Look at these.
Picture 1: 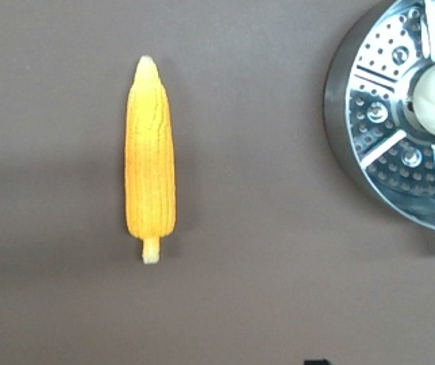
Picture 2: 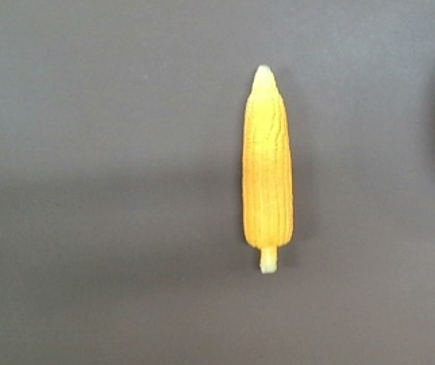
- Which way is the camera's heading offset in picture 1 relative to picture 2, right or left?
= right
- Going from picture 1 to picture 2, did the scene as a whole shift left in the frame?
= no
